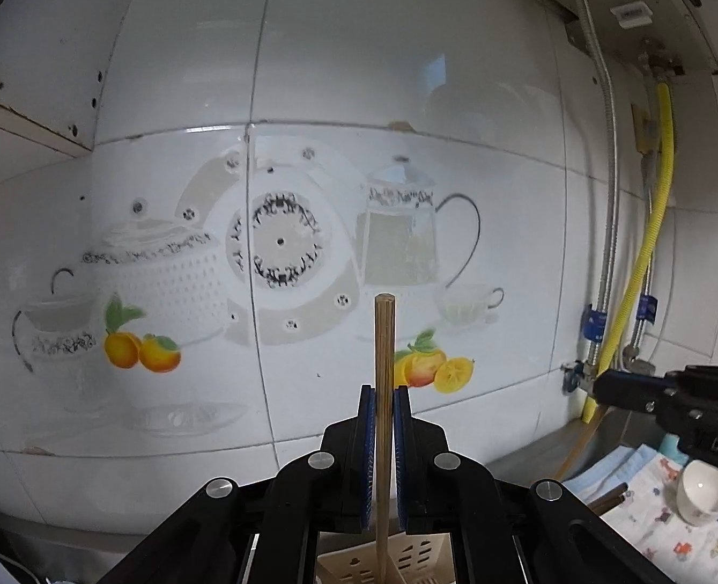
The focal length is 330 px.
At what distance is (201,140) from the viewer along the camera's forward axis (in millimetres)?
194

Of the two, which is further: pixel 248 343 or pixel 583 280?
pixel 583 280

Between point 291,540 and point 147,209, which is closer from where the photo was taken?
point 291,540

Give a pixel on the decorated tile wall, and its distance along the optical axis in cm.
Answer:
[328, 206], 23.4 cm

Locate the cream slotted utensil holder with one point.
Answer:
[383, 581]

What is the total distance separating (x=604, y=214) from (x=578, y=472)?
0.433 meters

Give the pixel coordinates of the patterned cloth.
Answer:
[667,527]

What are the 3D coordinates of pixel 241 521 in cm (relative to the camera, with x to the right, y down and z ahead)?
(-2.9, 5.3, 6.1)

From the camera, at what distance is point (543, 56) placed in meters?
0.271

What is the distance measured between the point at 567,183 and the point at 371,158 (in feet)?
0.787

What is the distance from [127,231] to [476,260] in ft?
0.939

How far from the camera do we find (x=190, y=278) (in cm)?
21.0

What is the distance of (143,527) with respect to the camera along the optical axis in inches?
8.68

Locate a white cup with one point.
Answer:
[705,491]

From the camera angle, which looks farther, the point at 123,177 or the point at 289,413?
the point at 289,413

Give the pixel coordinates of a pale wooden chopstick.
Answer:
(384, 372)

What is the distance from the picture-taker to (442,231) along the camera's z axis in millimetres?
268

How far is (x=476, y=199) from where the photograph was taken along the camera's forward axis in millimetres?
273

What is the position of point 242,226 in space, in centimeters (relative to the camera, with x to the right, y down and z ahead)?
(-8.1, -4.6, 21.6)

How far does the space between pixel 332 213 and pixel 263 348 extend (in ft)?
0.364

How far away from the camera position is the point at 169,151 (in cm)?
18.8

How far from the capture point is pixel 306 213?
0.230 metres
